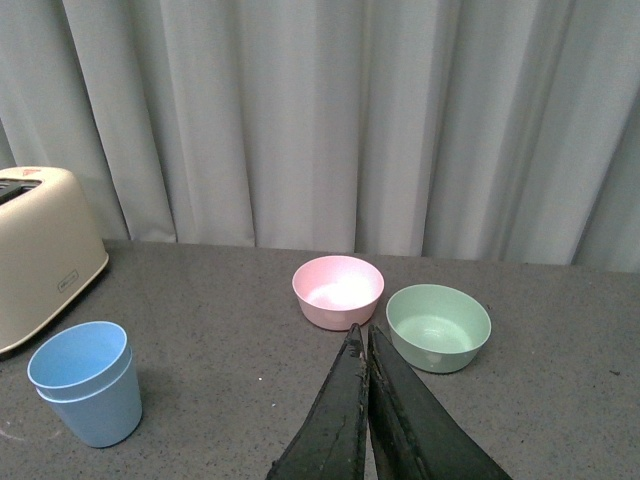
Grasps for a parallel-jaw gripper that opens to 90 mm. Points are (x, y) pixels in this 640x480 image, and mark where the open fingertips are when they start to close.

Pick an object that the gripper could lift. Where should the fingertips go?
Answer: [[31, 402], [140, 352]]

